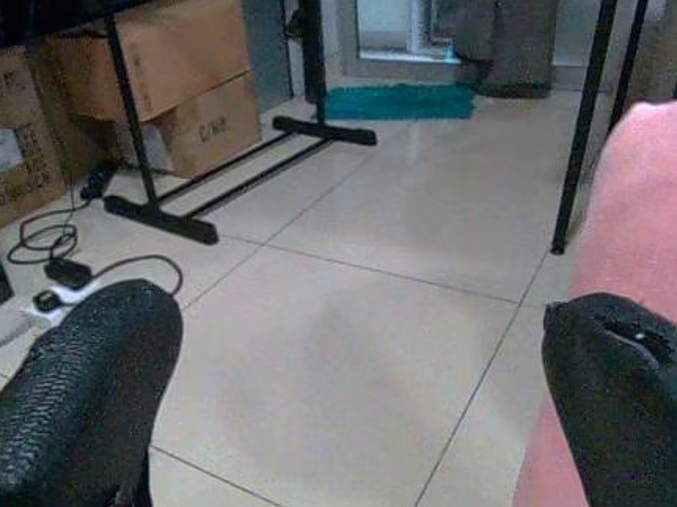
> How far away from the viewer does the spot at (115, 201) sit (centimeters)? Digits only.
147.5
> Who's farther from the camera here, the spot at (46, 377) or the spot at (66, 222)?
spot at (66, 222)
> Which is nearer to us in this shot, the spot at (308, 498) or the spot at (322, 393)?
spot at (308, 498)
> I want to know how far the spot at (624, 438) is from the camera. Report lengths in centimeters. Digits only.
7.7
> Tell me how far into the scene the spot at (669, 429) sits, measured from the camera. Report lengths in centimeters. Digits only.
7.0
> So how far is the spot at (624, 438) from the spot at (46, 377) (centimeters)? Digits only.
6.7
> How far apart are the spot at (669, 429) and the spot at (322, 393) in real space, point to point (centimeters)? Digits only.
90.1
